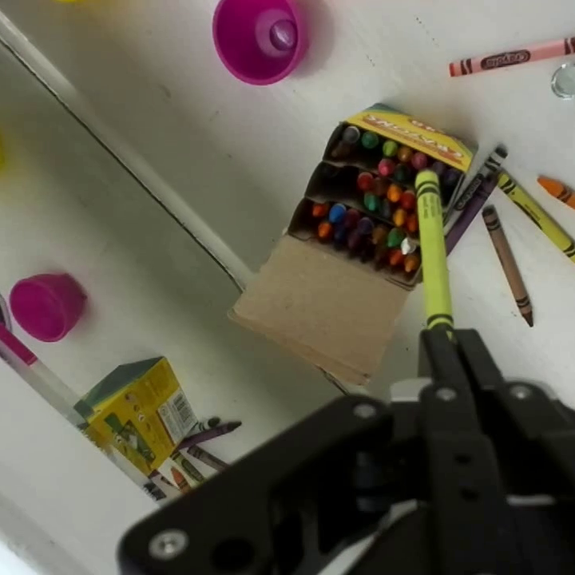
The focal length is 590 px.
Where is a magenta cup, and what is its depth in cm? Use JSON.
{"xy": [46, 294], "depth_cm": 49.0}
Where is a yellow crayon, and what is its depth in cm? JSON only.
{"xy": [508, 184], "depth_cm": 38.1}
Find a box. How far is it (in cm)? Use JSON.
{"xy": [320, 302], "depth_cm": 28.4}
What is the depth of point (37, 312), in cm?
50.0
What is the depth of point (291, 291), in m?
0.284
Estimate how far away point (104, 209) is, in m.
0.474
